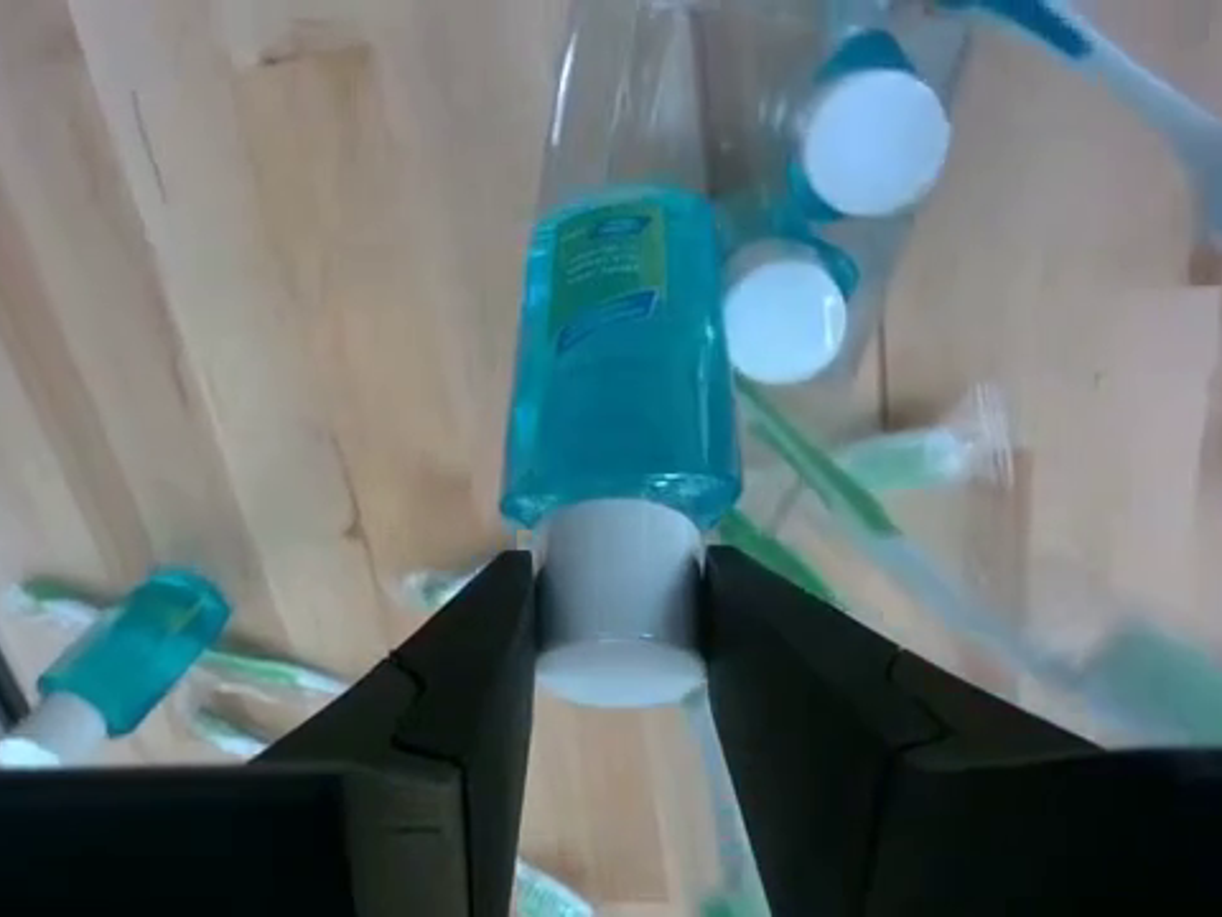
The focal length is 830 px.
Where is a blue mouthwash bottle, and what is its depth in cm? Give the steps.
Pixel: (118, 671)
Opposite edges: (75, 643), (147, 715)
Span in pixels = √((147 − 75)² + (715 − 643)²) = 102 px
True span ≈ 3.5 cm
Depth = focal length × true span ÷ span in pixels = 830 × 3.5 ÷ 102 = 28.5 cm
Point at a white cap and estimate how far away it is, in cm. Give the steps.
Pixel: (622, 546)
Opposite edges: (621, 500), (621, 706)
Span in pixels = 706 − 500 = 206 px
True span ≈ 2.6 cm
Depth = focal length × true span ÷ span in pixels = 830 × 2.6 ÷ 206 = 10.5 cm
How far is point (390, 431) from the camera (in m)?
0.279
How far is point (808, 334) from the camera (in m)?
0.147
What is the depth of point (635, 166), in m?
0.231
